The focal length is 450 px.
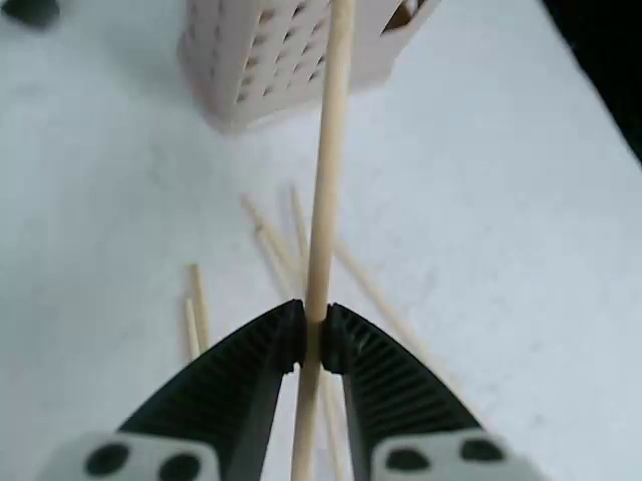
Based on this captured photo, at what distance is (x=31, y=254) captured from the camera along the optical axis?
0.23 m

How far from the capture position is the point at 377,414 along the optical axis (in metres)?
0.09

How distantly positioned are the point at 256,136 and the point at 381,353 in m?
0.21

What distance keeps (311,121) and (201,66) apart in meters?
0.08

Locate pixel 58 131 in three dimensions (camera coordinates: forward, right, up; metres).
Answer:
(0.255, -0.152, 0.061)

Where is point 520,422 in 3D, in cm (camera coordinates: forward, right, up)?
(30.1, 12.6, -12.1)

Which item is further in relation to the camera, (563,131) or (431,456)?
(563,131)

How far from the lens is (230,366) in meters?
0.10

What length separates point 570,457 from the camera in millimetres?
305

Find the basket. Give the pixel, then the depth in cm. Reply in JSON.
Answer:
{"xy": [271, 61], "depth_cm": 23.0}

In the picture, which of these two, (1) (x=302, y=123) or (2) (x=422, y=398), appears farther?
(1) (x=302, y=123)

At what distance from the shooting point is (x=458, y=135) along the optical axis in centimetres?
34.8

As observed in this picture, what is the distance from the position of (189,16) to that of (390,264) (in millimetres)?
191

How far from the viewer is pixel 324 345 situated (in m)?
0.13

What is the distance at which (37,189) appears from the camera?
244mm

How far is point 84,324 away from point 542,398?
290 millimetres

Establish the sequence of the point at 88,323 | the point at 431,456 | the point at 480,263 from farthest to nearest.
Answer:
the point at 480,263
the point at 88,323
the point at 431,456

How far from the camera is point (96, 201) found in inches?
9.92
